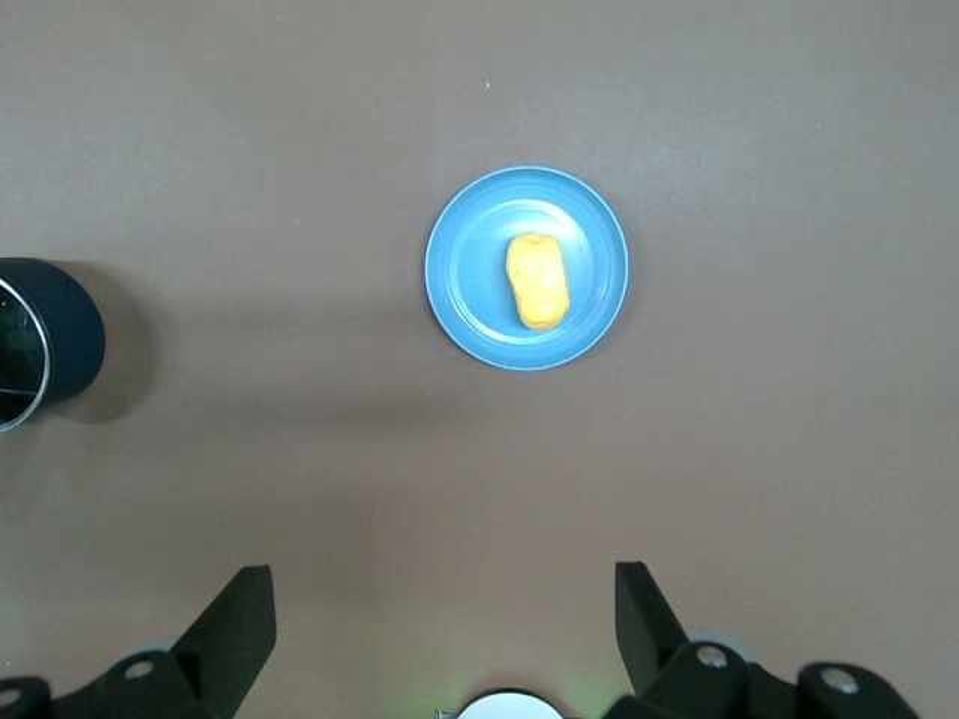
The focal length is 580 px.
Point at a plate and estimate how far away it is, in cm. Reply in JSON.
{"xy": [463, 268], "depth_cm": 58.3}
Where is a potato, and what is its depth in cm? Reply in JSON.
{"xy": [537, 280], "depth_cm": 53.8}
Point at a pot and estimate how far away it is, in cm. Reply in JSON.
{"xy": [47, 331], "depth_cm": 54.0}
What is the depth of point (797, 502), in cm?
62.5
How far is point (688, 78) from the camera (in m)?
0.538
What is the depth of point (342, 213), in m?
0.583
